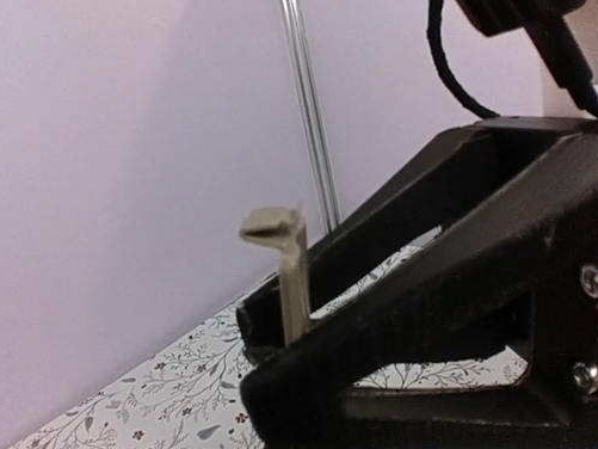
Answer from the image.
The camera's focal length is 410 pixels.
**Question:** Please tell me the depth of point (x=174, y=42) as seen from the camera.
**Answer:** approx. 625 millimeters

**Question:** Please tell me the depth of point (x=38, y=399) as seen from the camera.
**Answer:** approx. 487 millimeters

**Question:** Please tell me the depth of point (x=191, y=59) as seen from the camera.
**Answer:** approx. 655 millimeters

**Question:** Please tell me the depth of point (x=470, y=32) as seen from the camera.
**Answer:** approx. 614 millimeters

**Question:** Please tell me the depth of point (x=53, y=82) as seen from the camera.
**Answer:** approx. 482 millimeters

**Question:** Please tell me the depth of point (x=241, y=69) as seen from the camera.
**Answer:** approx. 743 millimeters

